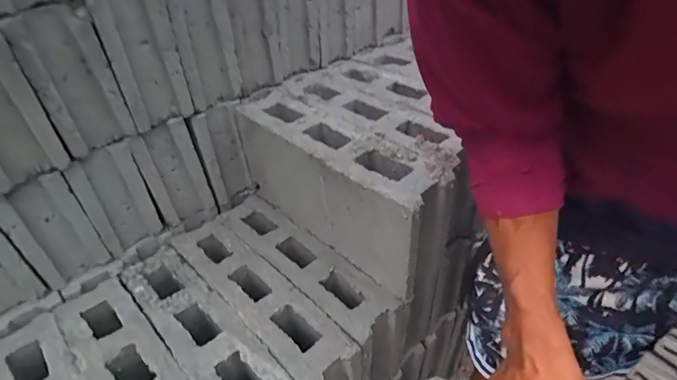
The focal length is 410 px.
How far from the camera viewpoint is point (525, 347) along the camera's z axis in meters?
0.322

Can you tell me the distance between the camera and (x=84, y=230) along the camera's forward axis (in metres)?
0.666

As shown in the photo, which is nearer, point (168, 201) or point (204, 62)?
point (204, 62)

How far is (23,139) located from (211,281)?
324 mm

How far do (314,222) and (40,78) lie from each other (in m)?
0.438

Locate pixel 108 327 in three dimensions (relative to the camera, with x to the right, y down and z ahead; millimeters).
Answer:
(-347, 207, 627)

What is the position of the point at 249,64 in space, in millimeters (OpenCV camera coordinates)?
(-165, -233, 760)

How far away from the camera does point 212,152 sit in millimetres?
773

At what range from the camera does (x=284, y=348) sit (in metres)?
0.563

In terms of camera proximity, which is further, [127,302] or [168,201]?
[168,201]

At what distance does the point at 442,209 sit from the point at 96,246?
565 millimetres

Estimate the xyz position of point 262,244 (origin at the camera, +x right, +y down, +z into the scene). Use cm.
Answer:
(-13.5, 9.8, 73.5)

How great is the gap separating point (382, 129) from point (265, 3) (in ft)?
1.002

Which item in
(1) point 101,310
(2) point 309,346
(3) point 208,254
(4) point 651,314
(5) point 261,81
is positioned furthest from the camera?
(5) point 261,81

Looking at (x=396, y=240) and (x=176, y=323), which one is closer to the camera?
(x=396, y=240)

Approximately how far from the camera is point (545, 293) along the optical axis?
33.0 centimetres

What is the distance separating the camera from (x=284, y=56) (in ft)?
2.613

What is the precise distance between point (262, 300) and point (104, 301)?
25.3 centimetres

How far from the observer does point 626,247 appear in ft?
1.514

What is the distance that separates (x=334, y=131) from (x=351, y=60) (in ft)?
1.033

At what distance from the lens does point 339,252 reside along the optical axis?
2.302 ft

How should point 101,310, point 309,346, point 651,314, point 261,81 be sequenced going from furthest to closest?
point 261,81
point 101,310
point 309,346
point 651,314

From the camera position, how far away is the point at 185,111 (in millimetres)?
681
